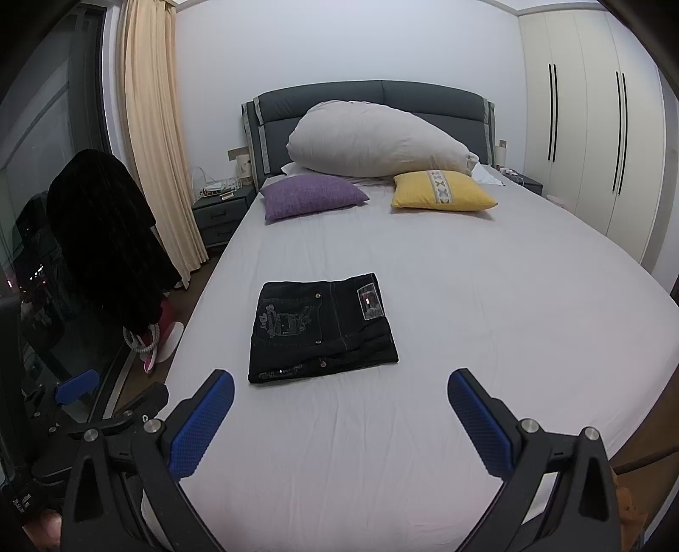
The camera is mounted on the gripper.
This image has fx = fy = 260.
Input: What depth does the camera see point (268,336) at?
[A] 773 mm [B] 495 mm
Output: B
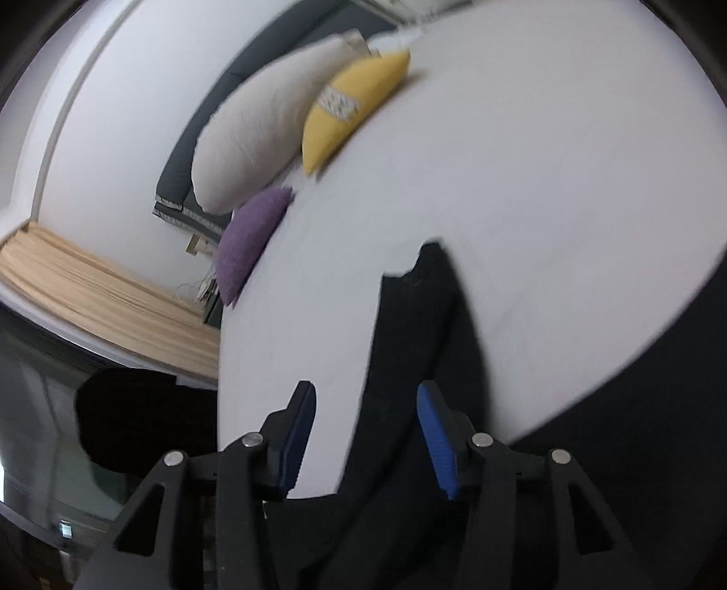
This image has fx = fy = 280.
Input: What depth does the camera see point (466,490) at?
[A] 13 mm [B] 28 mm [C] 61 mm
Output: C
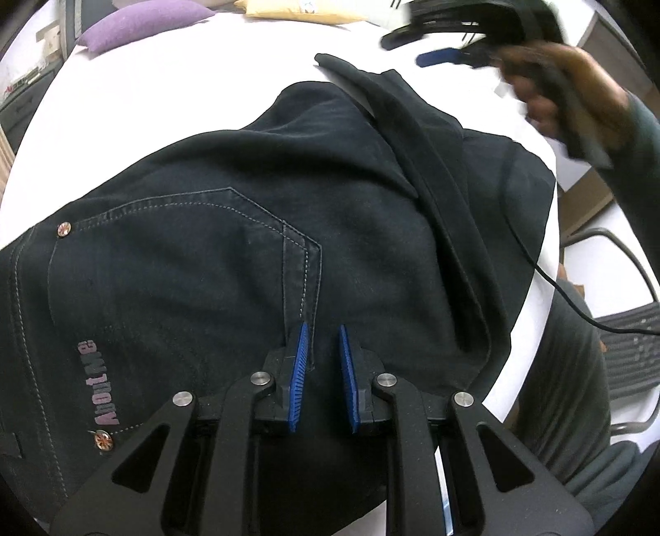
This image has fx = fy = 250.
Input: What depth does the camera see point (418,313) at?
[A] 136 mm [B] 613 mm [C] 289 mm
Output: A
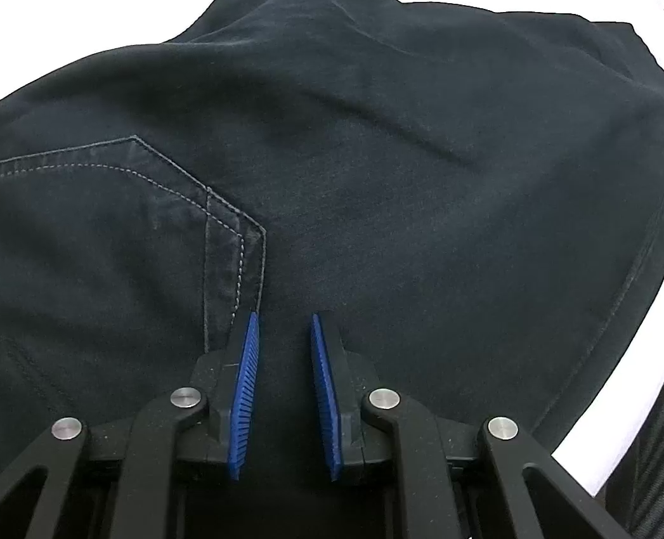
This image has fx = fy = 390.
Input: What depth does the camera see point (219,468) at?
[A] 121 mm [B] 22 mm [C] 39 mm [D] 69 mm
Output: D
